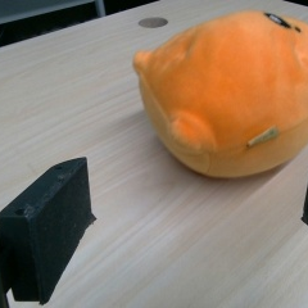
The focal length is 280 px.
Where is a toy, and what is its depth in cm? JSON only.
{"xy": [238, 90], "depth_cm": 16.0}
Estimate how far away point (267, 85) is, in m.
0.160
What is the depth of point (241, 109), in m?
0.162
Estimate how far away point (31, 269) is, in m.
0.065
